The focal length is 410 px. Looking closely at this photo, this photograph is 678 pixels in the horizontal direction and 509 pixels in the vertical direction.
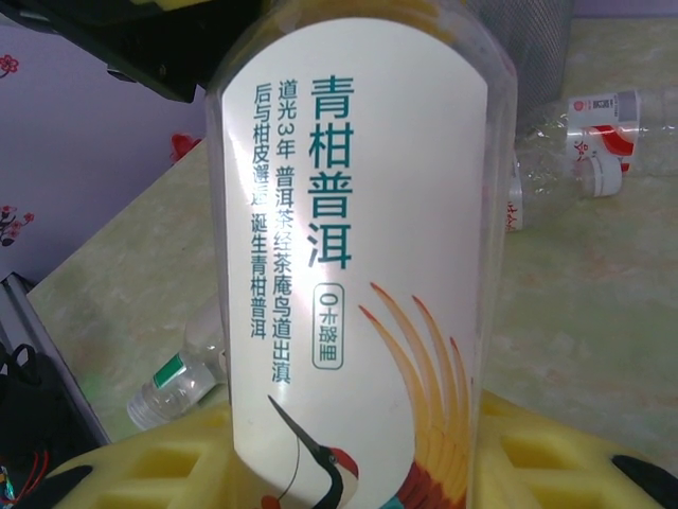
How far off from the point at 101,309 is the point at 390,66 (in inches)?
20.49

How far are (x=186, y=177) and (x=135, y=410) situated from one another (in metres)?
0.375

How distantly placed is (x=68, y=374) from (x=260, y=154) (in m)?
0.484

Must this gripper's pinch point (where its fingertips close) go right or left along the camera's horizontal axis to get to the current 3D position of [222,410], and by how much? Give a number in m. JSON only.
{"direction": "left", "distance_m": 0.026}

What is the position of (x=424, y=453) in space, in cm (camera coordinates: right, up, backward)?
(1.2, -2.9, -6.0)

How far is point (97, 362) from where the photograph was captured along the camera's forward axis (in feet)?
1.409

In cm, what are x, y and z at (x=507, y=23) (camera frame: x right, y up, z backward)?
(13.0, 18.2, -32.1)

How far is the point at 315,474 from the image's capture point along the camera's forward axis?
6.1 cm

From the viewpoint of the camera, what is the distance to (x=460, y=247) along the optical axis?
62 mm

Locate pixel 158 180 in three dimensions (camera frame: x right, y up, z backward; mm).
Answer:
(-281, 114, -629)

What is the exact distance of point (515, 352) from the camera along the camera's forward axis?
29.3cm

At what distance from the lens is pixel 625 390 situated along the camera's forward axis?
0.256 metres

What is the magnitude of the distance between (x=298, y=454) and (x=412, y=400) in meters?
0.019

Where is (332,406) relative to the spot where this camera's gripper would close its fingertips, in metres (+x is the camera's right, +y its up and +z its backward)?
(-0.003, 0.014, 0.033)

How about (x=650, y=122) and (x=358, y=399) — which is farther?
(x=650, y=122)

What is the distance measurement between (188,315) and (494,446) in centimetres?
40.7

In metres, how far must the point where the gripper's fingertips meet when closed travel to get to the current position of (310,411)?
0.035

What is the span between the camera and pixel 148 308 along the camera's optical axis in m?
0.455

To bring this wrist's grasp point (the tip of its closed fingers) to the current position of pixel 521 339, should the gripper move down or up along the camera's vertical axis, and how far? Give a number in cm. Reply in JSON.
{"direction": "down", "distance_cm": 2.5}

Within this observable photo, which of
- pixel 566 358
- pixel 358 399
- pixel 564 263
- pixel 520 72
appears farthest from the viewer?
pixel 520 72

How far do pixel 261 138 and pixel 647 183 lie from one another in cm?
38.9

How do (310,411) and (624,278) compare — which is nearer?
(310,411)

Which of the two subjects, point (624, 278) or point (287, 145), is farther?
point (624, 278)

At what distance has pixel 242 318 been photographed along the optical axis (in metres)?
0.066

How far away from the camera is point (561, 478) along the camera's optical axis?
0.057 m

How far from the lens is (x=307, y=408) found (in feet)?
0.199

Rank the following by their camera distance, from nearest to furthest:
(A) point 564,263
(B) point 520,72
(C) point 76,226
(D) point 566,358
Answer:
(D) point 566,358 < (A) point 564,263 < (B) point 520,72 < (C) point 76,226
